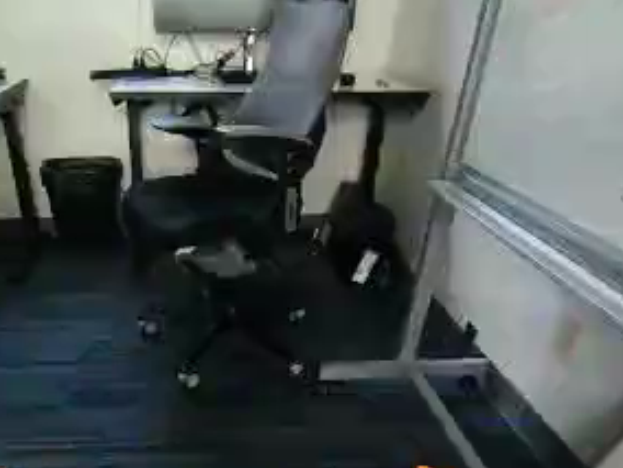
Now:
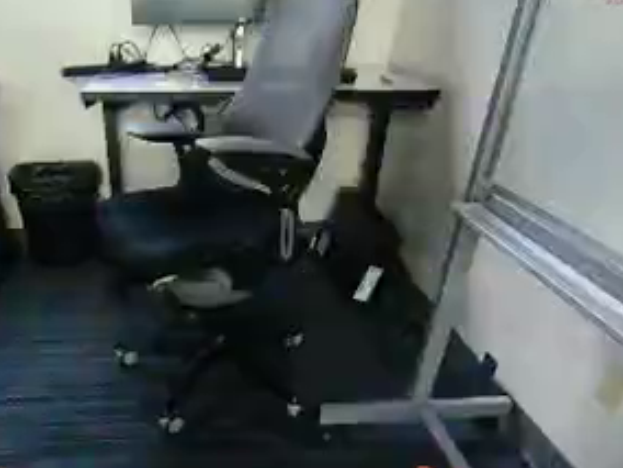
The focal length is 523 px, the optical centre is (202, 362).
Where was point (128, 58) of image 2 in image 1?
[150, 63]
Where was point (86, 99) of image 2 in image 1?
[114, 98]
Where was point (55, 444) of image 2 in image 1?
[87, 396]
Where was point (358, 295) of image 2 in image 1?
[356, 277]
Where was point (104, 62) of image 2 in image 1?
[128, 67]
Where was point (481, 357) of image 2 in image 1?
[463, 325]
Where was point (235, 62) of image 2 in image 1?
[246, 67]
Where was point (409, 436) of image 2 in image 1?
[398, 391]
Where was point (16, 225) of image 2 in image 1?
[46, 214]
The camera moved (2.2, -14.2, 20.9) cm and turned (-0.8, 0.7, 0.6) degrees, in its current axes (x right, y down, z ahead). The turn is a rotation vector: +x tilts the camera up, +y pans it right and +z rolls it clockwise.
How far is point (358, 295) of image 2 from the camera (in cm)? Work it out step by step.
In image 1: (356, 277)
Lens distortion: small
Without the rotation = (356, 277) rotated by (0.8, -0.7, -0.6) degrees = (349, 268)
Parallax in y = 268 - 295 = -27 px
Pixels from centre = 268 - 362 = -94 px
Depth = (focal length * move down - pixels from centre * move ahead) / parallax = (523 * (-14.2) - (-94) * 20.9) / (-27) = (-7426.6 - (-1964.6)) / (-27) = -5462 / (-27) = 202.3 cm
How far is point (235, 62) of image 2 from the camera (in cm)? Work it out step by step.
In image 1: (246, 67)
Lens distortion: small
Without the rotation = (246, 67) rotated by (0.8, -0.7, -0.6) degrees = (237, 57)
Parallax in y = 57 - 62 = -5 px, too small to triangulate
Estimated depth ≈ 208.2 cm
